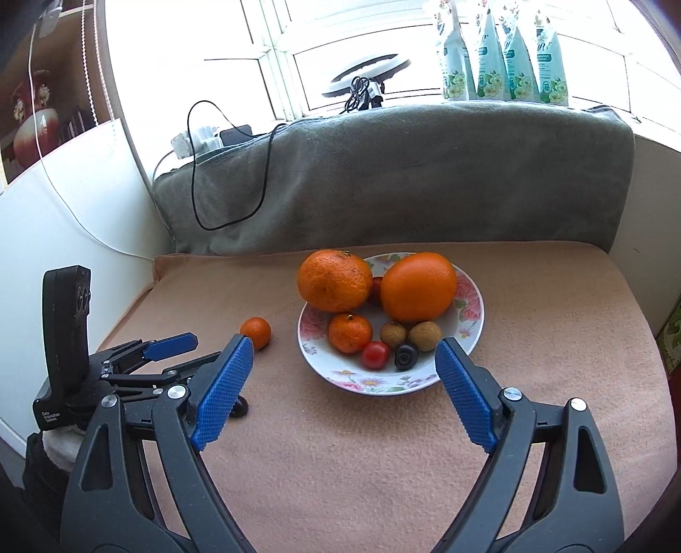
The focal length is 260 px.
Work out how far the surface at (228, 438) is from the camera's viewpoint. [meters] ~0.189 m
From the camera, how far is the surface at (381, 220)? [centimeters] ~32.5 cm
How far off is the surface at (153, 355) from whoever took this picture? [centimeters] ~19.3 cm
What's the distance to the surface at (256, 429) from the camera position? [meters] ~0.195 m
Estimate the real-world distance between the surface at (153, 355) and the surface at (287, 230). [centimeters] ~24.2 cm
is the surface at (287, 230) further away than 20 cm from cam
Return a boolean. True
